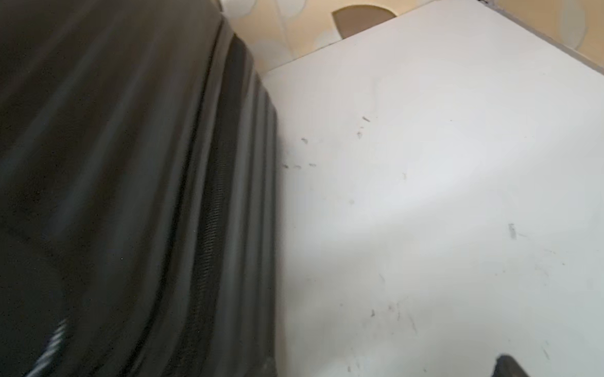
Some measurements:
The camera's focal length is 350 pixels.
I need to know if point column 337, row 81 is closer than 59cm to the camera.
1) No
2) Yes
2

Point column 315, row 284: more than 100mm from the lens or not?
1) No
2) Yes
2

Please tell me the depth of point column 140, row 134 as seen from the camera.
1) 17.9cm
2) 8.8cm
1

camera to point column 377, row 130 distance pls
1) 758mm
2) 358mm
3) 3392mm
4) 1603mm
2

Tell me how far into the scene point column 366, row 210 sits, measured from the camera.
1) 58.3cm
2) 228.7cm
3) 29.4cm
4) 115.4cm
3

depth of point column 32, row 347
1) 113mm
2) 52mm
1

